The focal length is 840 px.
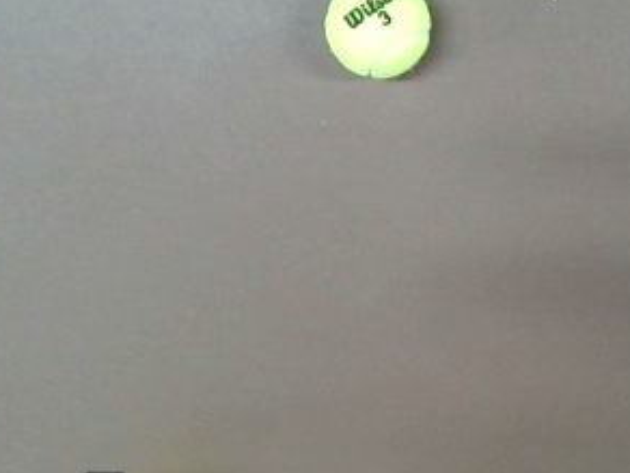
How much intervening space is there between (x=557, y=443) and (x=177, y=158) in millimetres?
356

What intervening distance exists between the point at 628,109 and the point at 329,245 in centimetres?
23.7

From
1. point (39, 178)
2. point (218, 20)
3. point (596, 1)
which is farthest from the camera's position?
point (39, 178)

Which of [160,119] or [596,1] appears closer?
[596,1]

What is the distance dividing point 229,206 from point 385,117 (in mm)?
130

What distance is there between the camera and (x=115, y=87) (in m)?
0.615

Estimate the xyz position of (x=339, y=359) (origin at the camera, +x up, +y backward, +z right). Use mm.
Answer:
(-92, -636, 20)

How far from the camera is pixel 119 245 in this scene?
640mm

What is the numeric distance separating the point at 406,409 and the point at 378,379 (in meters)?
0.032

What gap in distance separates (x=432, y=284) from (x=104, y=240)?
0.244 m

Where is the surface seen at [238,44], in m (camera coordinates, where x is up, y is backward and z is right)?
(0.135, -0.596, -0.052)

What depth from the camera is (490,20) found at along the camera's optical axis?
1.863ft

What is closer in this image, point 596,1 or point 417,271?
point 596,1

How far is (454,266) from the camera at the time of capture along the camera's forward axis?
609 mm

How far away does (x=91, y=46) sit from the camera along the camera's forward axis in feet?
2.005

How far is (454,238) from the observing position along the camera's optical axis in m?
0.605

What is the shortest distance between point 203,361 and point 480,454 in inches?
8.75

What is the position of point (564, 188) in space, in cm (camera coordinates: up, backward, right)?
(3.4, -58.5, 18.0)

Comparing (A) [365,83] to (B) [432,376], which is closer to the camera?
(A) [365,83]

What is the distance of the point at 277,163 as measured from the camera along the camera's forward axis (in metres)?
0.611

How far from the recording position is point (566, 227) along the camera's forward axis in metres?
0.591

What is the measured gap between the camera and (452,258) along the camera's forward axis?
23.93 inches

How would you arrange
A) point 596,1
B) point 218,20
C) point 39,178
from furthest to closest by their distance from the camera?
point 39,178 > point 218,20 > point 596,1
